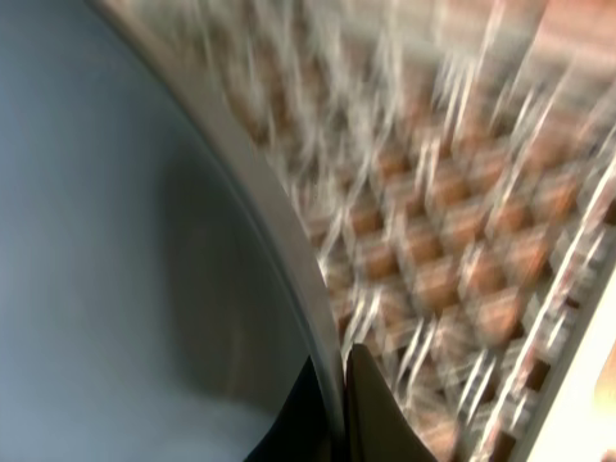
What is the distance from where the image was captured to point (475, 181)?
33.1cm

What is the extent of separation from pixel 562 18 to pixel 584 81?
0.06 meters

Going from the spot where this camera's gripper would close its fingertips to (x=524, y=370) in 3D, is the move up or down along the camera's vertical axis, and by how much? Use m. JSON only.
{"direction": "down", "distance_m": 0.069}

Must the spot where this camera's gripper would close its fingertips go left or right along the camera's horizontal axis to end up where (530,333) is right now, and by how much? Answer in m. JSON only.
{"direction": "right", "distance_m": 0.163}

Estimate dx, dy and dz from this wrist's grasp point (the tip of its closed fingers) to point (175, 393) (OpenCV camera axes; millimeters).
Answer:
(-45, 16, 36)

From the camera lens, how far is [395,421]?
6.1 centimetres

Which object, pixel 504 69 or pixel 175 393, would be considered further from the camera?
pixel 504 69

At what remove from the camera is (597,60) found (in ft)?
1.04

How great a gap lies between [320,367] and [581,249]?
0.30 metres

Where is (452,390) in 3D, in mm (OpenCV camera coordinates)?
(110, 122, 313)

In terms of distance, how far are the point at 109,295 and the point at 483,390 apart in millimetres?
280

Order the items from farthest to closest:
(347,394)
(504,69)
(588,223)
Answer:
(504,69) → (588,223) → (347,394)

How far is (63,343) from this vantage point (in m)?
0.13

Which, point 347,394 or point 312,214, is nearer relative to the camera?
point 347,394

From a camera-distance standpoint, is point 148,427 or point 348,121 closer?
point 148,427

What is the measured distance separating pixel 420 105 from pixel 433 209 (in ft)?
0.29

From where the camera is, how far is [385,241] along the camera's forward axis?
342 millimetres

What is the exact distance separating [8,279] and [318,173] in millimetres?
261

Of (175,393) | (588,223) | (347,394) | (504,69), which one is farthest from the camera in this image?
(504,69)

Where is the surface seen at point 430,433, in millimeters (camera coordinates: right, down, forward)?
(94, 155, 316)

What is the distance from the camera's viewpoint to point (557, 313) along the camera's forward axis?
300 mm

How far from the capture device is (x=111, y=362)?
132mm

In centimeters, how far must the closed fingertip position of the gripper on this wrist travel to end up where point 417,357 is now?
25.1

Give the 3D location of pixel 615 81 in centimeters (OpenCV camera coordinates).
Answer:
(24.2, -11.8, 31.4)

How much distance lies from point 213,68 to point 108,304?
0.33 m

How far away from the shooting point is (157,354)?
0.426 ft

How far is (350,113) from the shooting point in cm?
36.1
